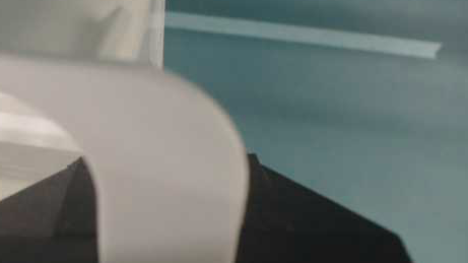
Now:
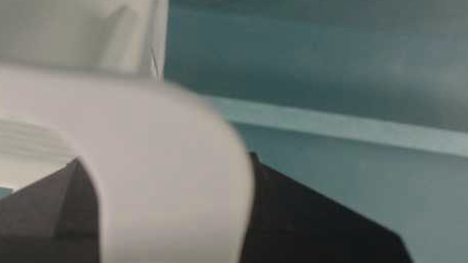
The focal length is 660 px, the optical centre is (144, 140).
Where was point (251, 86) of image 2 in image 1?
[231, 10]
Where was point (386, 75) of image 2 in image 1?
out of view
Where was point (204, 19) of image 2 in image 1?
out of view
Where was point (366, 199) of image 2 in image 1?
[307, 86]
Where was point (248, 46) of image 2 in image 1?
out of view
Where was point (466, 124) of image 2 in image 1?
[362, 31]
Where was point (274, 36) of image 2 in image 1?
out of view
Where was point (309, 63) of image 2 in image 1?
out of view
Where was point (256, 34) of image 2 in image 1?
out of view
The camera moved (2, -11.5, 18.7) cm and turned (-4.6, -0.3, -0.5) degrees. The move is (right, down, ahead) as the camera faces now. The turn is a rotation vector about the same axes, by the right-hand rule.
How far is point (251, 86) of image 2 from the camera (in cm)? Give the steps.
Match in image 1: (231, 10)
Lens distortion: small
Corrected for the turn = (231, 10) rotated by (4.6, 0.3, 0.5) degrees = (238, -45)
Shift in y = -45 - 86 = -131 px
Pixels from centre = -45 - 140 = -185 px
Depth = (focal length * move down - pixels from centre * move ahead) / shift = (660 * (-11.5) - (-185) * 18.7) / (-131) = (-7590 - (-3459.5)) / (-131) = -4130.5 / (-131) = 31.5 cm
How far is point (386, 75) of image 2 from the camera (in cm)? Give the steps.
Match in image 1: out of view, so can't triangulate
Depth by eye ≈ 29.7 cm
